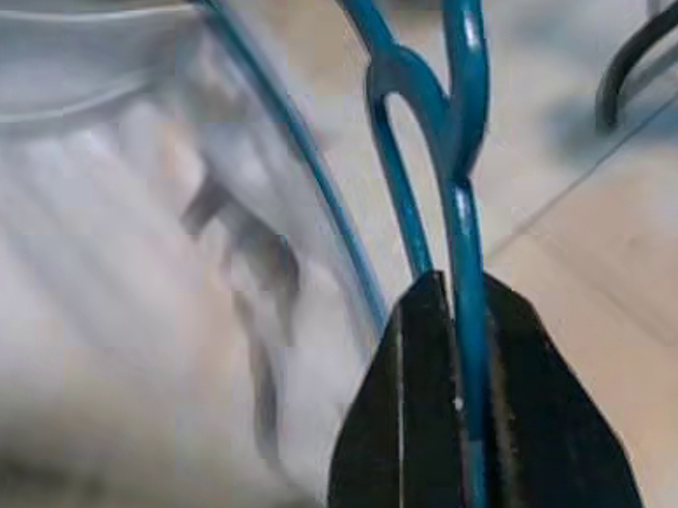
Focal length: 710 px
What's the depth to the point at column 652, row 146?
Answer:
0.908m.
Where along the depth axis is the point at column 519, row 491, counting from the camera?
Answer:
0.069m.
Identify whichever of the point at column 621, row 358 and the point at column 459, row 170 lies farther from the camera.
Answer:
The point at column 621, row 358.
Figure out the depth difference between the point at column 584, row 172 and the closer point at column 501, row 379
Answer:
0.847m.
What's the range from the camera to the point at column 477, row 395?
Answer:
0.081m.
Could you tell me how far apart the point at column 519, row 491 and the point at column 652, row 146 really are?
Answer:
0.943m.
